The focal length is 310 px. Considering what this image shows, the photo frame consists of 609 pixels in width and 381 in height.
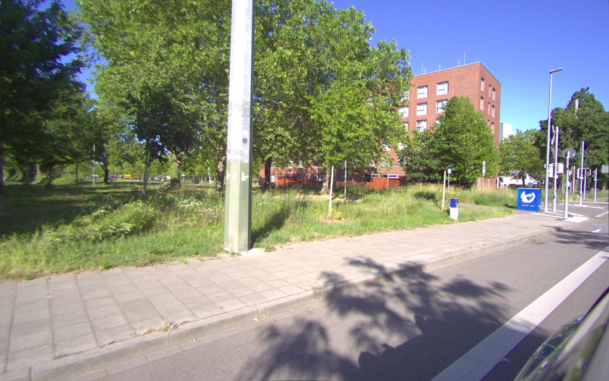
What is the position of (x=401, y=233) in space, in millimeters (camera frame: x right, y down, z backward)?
(2913, 1288, -9079)

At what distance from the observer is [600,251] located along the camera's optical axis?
7740mm

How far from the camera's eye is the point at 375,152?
25500 millimetres

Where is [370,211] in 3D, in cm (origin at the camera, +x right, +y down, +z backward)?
(264, 90, -1181)

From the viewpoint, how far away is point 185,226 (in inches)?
316

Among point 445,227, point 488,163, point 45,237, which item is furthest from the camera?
point 488,163

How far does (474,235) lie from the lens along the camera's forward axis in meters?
9.23

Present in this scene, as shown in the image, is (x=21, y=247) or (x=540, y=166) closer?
(x=21, y=247)

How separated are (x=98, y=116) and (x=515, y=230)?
89.0ft

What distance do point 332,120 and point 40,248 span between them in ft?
28.4

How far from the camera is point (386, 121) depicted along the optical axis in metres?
20.6

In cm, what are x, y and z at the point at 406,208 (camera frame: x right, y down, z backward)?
(479, 95, -1429)

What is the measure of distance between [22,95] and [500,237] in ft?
42.0

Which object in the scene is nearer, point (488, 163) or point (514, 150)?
point (488, 163)

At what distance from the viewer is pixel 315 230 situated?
27.4ft

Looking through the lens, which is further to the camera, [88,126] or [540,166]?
[540,166]

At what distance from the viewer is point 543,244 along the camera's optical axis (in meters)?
8.70

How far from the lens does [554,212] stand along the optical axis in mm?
18140

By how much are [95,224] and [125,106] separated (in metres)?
8.87

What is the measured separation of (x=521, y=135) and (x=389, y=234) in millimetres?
72268

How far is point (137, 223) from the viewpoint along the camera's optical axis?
7.05m

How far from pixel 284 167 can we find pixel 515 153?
49.1 meters

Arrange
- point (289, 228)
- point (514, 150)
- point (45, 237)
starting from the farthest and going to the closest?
point (514, 150)
point (289, 228)
point (45, 237)
